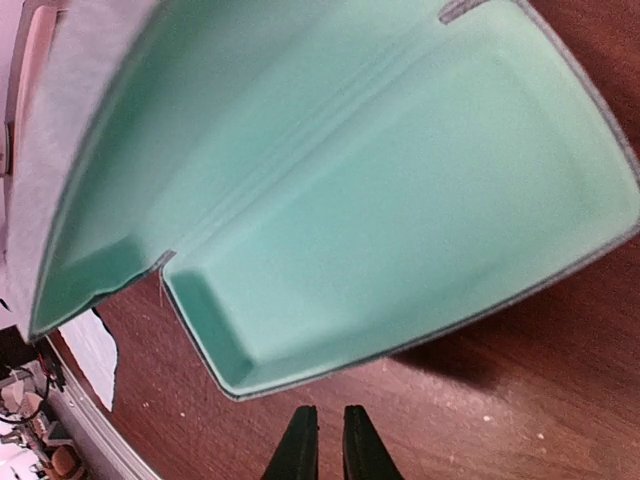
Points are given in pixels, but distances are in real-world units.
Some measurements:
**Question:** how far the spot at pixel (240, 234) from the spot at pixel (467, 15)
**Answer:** 4 inches

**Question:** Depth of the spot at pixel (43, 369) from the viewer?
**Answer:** 15 inches

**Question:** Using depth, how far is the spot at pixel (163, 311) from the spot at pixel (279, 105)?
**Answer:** 5 inches

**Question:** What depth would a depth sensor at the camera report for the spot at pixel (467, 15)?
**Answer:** 3 inches

